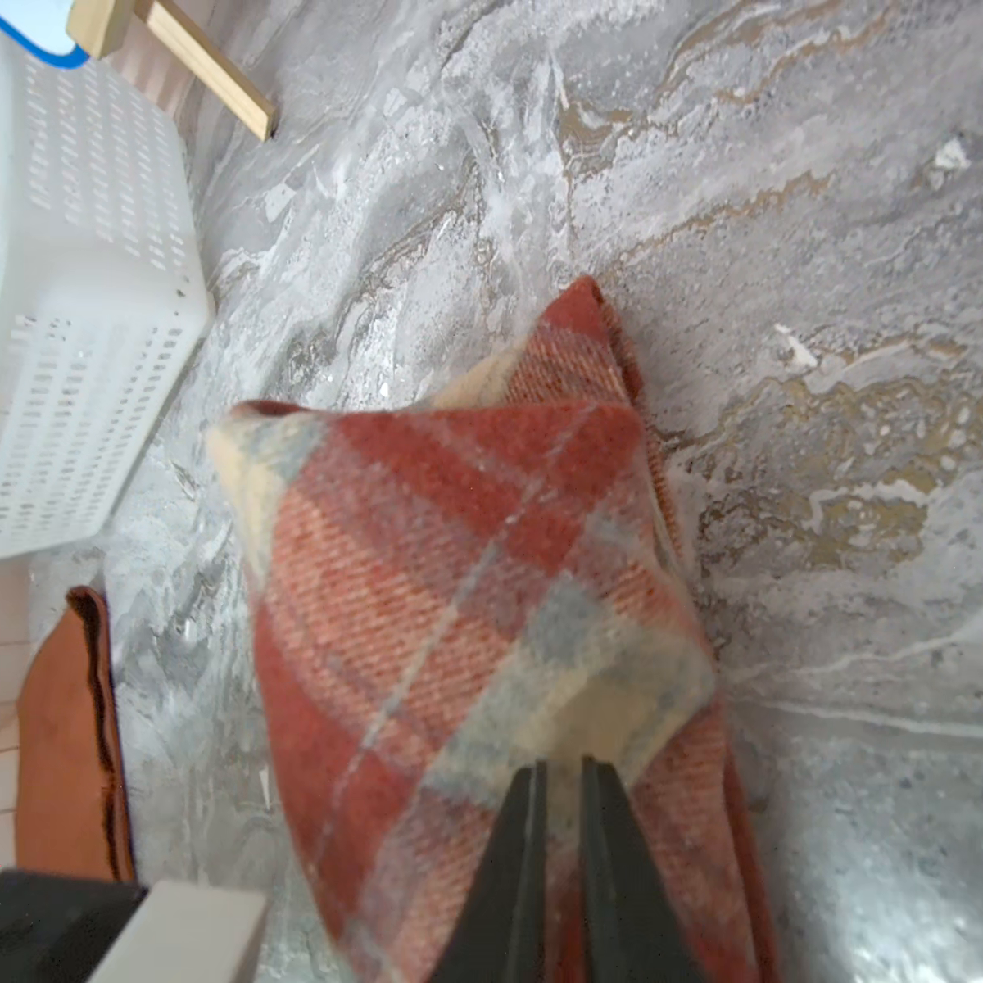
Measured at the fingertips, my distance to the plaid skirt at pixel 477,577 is 4 cm.
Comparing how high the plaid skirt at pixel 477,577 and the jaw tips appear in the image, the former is higher.
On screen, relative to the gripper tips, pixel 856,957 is lower.
